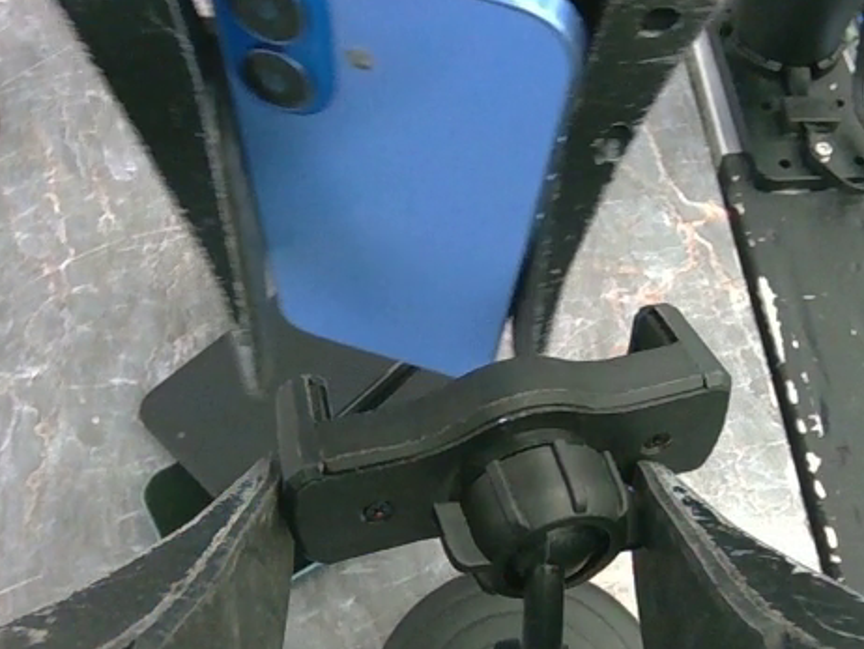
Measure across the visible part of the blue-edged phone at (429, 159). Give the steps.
True size ≈ 6.8 cm
Edges: (237, 107), (543, 191)
Size in pixels = √((543 - 237)² + (191 - 107)²) = 317 px
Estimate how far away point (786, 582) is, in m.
0.091
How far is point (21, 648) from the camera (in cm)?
6.9
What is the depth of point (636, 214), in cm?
40.6
